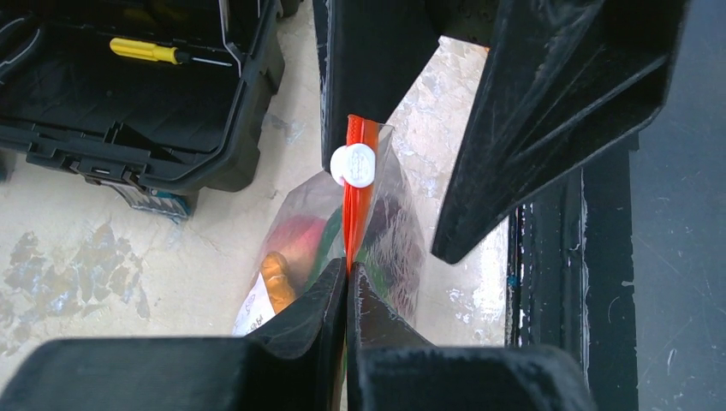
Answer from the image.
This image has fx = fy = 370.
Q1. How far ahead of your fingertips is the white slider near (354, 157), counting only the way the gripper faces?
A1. 2.0 centimeters.

